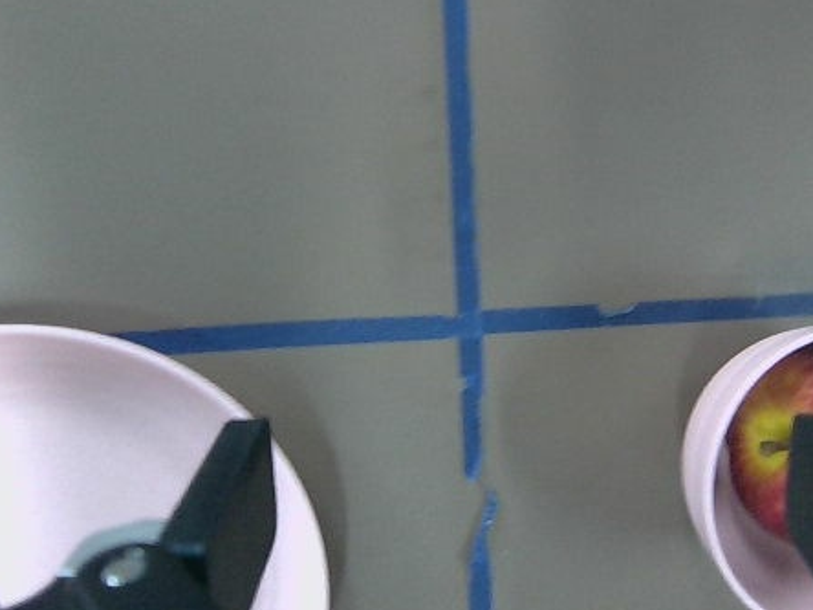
- Looking at the image, how far left or right of the fingertips is the bowl near 764,570 in centimeters?
- Just about 10.0 centimetres right.
- How far does the arm still need to advance before the fingertips are even with the plate near 22,438 in centimeters?
- 12.6 centimetres.
- I'm aiming for the plate near 22,438: left or right from here?
- Left.
- If we only count the gripper's forward direction, how far is the bowl near 764,570 from the fingertips in centimeters?
- I'd say 15.3 centimetres.
